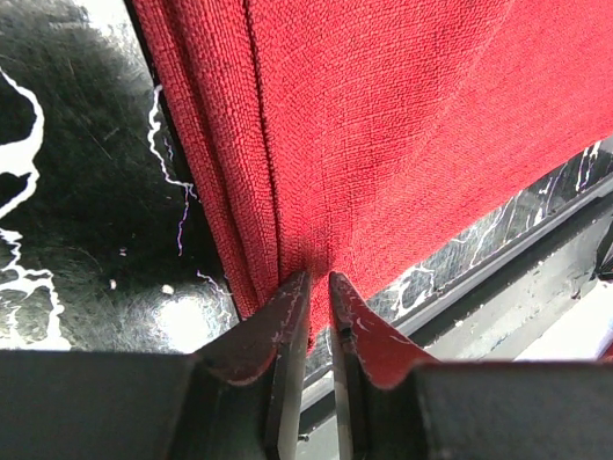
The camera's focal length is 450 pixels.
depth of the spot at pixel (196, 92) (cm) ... 9.7
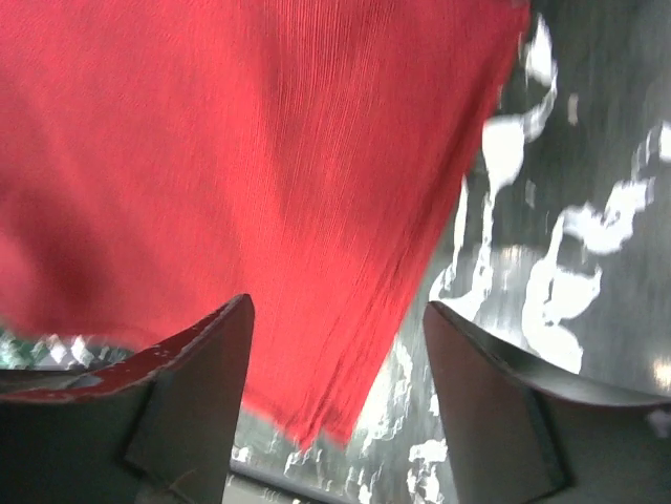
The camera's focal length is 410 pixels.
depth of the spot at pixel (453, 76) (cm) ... 13.1
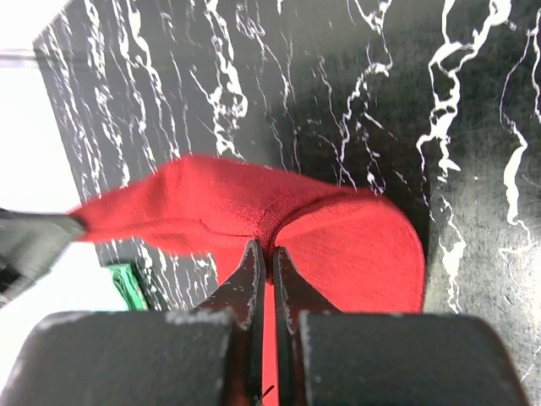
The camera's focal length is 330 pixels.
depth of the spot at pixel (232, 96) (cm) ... 33.3
